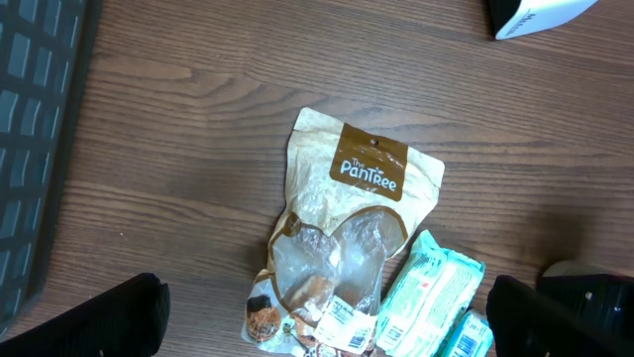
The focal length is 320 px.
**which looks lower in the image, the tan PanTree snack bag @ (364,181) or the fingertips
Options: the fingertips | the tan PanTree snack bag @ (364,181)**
the fingertips

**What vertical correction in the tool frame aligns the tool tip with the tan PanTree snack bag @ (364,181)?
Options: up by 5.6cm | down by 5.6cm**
down by 5.6cm

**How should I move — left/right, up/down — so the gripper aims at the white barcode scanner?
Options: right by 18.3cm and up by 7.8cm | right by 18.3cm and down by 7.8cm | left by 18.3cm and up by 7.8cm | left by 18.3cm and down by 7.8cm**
right by 18.3cm and up by 7.8cm

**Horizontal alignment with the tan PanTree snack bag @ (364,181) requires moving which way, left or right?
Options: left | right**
right

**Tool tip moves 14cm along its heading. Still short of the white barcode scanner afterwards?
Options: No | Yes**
Yes

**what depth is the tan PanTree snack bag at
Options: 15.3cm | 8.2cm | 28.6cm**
28.6cm

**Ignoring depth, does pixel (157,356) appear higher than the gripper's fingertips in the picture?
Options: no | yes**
no

